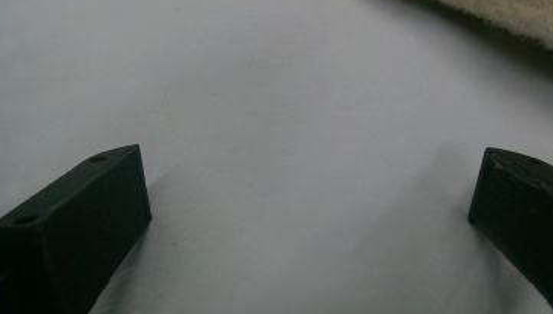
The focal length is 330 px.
Which of these is closer to the viewer: the surface at (457, 270) or the surface at (288, 11)? Tell me briefly.
I'd say the surface at (457, 270).
Answer this for the image: the surface at (106, 81) closer to the camera than the surface at (490, 308)?
No
please estimate depth for the surface at (345, 62)
In cm, please. Tell me briefly.
That's 12.1 cm.
Measure the surface at (457, 270) to the surface at (227, 310), straight line. In cm, please. Tell me briefly.
6.4 cm
distance from camera to the surface at (227, 310)? In cm, please. Tell me briefly.
Roughly 8.5 cm.
Let me know the depth of the surface at (526, 233). In cm, please. Tell me briefly.
6.7 cm.
Straight-line distance, the surface at (106, 81) to the surface at (288, 11)? In cm, please. Tell me briefly.
The distance is about 7.2 cm.
